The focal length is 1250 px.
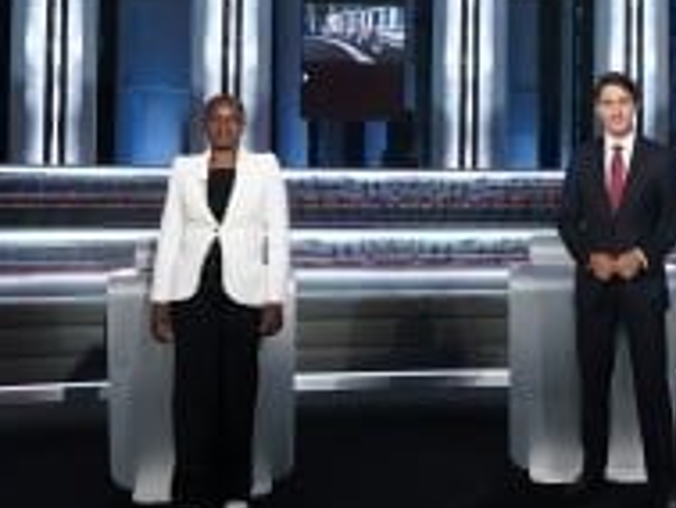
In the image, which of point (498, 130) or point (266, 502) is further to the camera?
point (498, 130)

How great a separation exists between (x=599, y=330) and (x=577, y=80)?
5273mm

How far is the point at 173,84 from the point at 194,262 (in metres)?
5.39

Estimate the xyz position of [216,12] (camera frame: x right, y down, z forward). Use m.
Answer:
(-0.77, -1.57, 8.29)

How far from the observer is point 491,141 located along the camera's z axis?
8374 millimetres

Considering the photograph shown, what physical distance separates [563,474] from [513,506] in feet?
1.34

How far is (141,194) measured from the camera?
8074mm

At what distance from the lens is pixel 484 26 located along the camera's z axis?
8.34m

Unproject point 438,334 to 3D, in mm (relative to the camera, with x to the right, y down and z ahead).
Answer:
(524, 413, 6439)

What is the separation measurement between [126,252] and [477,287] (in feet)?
6.54

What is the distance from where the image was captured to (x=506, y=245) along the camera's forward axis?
741 centimetres

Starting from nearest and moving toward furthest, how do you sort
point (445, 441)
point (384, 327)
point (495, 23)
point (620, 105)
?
point (620, 105), point (445, 441), point (384, 327), point (495, 23)

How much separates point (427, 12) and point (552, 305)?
5049 mm

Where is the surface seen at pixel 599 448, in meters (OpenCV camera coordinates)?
(0.82, 0.61, 3.87)

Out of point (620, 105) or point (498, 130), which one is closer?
point (620, 105)

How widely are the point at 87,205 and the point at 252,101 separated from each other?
4.08 feet

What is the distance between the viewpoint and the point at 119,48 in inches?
348

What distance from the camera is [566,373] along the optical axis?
421cm

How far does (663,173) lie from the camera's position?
3.70 m

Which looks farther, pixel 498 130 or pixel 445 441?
pixel 498 130

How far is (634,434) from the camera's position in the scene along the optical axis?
14.0 feet

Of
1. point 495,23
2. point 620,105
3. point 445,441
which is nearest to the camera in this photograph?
point 620,105

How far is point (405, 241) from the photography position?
292 inches
